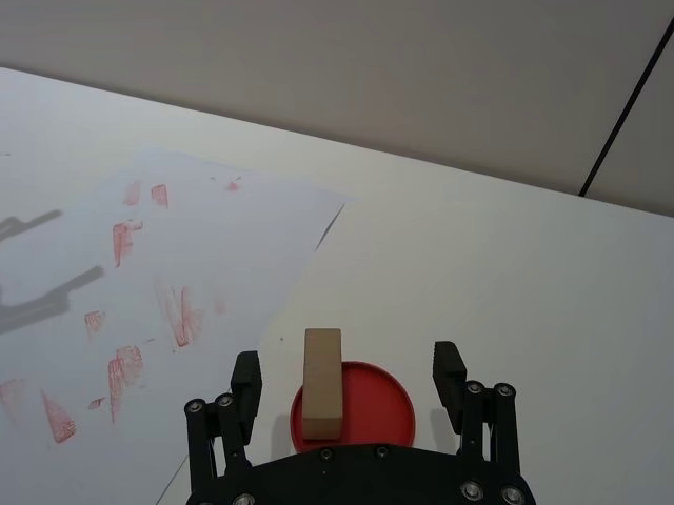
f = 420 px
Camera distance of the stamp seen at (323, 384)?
About 20.0 centimeters.
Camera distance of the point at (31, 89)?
About 46.9 centimeters.
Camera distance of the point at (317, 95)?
About 38.6 centimeters.
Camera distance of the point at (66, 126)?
About 41.7 centimeters.
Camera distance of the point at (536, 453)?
About 21.2 centimeters.
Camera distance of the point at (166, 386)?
About 23.5 centimeters.
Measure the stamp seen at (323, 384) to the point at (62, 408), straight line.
Around 14.7 centimeters, point to point.
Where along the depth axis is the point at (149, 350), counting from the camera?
25.0 centimeters.
